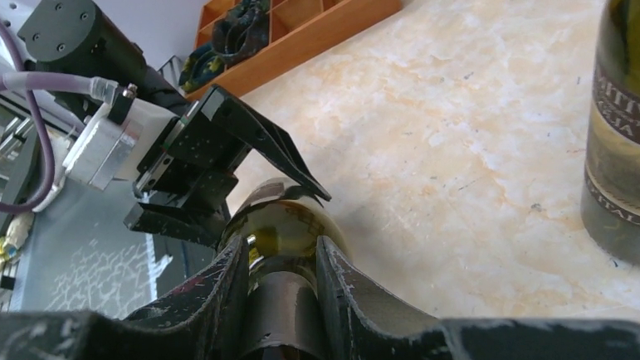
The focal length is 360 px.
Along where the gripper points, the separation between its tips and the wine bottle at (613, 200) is 3.2cm.
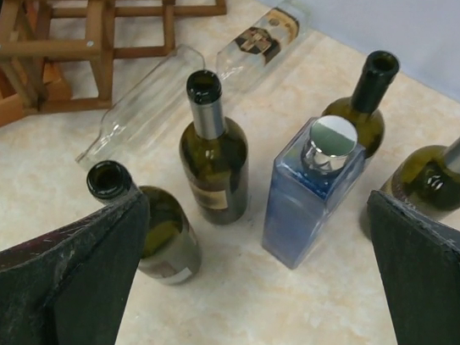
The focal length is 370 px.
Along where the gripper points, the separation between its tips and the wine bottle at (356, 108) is 18.4cm.
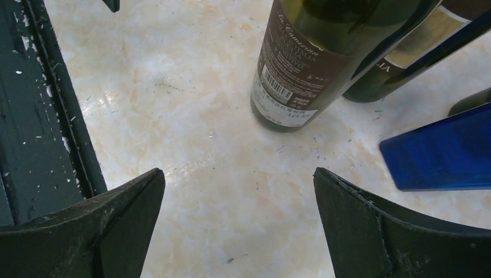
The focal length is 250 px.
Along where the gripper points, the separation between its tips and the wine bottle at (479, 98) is 12.4cm.
